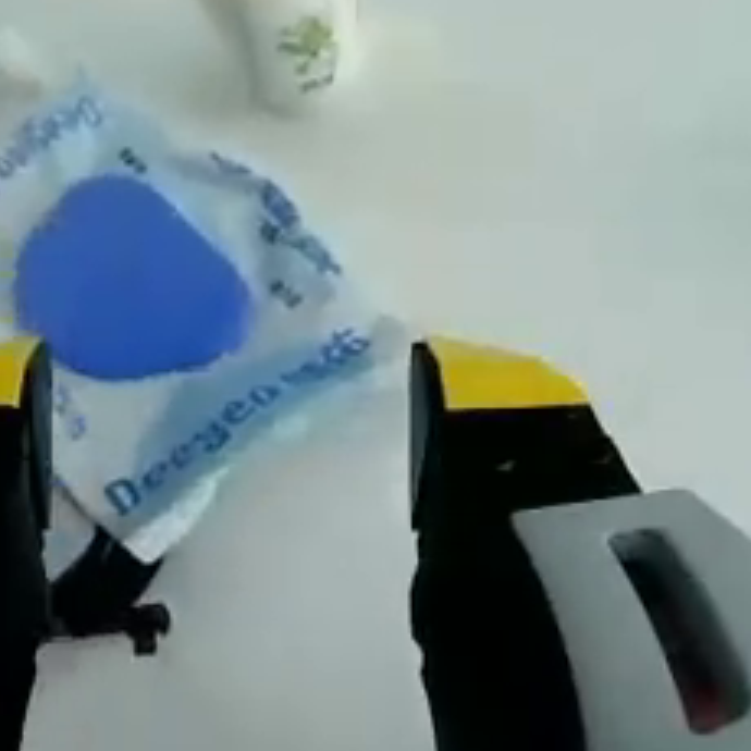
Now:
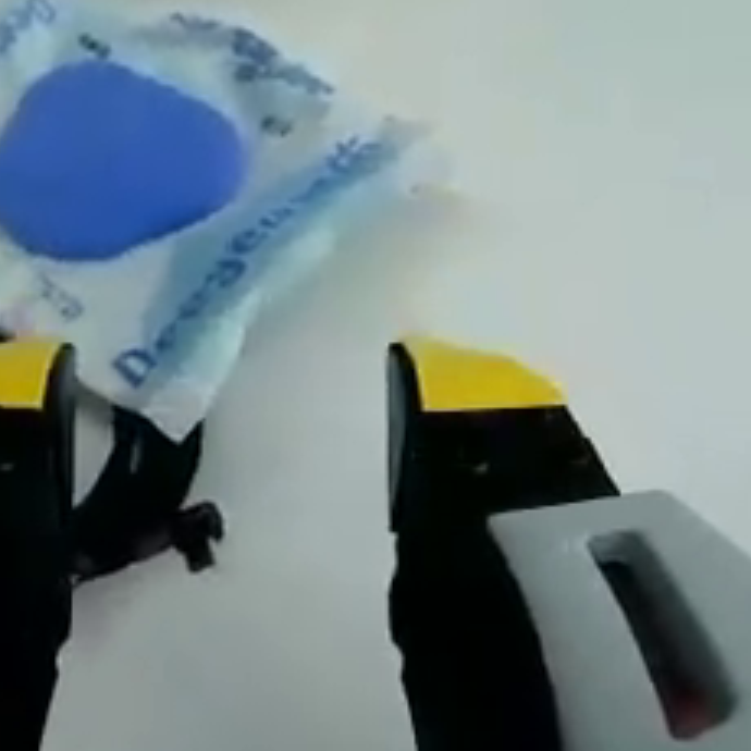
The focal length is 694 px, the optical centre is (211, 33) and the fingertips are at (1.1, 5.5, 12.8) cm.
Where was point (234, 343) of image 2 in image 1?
[210, 495]
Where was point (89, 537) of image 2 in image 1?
[64, 606]
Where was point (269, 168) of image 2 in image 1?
[272, 333]
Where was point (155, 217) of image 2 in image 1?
[163, 352]
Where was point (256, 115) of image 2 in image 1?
[268, 278]
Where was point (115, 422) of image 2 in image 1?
[96, 531]
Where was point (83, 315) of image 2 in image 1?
[85, 434]
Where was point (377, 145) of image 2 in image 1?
[367, 343]
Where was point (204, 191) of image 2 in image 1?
[210, 339]
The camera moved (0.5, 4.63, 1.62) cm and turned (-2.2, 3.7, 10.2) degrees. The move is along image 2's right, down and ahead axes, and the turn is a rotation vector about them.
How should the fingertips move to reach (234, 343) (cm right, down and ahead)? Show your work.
Match in image 1: (210, 495)
Lens distortion: too large to triangulate
Estimated depth ≈ 13.7 cm
Right of the camera ≈ 0.5 cm
Down from the camera ≈ 6.6 cm
From the fingertips = (right, down, depth) − fingertips = (0.5, 6.6, 13.7) − (1.1, 5.5, 12.8) = (-0.6, 1.1, 0.9) cm
Would closing now pinch that exact spot? maybe
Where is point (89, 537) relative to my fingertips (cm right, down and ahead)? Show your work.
Match in image 1: (64, 606)
Lens distortion: too large to triangulate
Estimated depth ≈ 13.4 cm
Right of the camera ≈ -3.0 cm
Down from the camera ≈ 12.3 cm
From the fingertips = (right, down, depth) − fingertips = (-3.0, 12.3, 13.4) − (1.1, 5.5, 12.8) = (-4.1, 6.8, 0.6) cm
Would closing now pinch that exact spot? no
